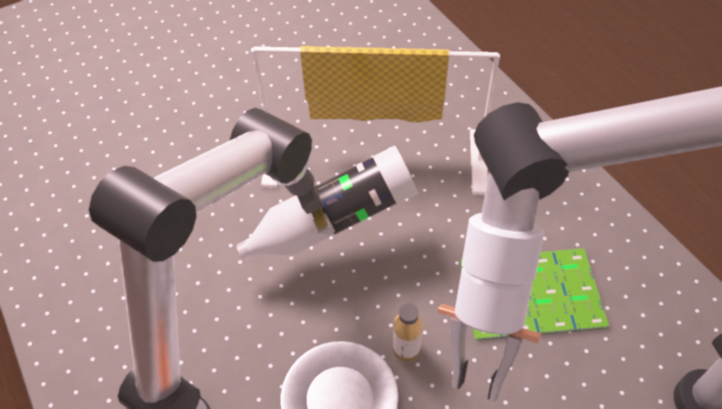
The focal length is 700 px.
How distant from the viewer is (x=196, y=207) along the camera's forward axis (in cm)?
79.0

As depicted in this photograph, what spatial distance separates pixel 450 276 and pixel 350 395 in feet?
0.921

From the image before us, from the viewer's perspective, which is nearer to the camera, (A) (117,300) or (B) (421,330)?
(B) (421,330)

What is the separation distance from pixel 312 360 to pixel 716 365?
60.6 cm

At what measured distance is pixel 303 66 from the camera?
3.938 ft

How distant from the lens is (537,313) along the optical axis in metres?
1.186

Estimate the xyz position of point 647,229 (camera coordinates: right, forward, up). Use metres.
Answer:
(0.529, 1.289, -0.046)

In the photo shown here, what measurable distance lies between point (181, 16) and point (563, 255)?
105.2 centimetres

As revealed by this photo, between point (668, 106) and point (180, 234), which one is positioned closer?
point (668, 106)

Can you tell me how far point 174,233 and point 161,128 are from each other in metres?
0.778

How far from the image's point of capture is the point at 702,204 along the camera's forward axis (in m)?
2.397

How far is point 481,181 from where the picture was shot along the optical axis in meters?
1.351

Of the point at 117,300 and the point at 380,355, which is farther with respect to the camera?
the point at 117,300

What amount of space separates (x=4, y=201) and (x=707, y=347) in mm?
1310

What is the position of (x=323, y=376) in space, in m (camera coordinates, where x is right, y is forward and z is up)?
(-0.062, 1.138, -0.279)

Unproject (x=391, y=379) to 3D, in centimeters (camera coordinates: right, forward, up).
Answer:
(4.8, 112.1, -28.0)

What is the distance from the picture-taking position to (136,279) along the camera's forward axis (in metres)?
0.784

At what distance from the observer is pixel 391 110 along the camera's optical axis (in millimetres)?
1301

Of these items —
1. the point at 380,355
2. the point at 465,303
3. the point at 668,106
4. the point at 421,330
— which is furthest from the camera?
the point at 380,355

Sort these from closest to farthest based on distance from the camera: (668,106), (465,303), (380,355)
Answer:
(668,106)
(465,303)
(380,355)

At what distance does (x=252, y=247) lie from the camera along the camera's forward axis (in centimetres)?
116.1

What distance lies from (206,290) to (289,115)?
43.6 centimetres

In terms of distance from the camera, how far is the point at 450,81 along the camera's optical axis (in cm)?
152.7
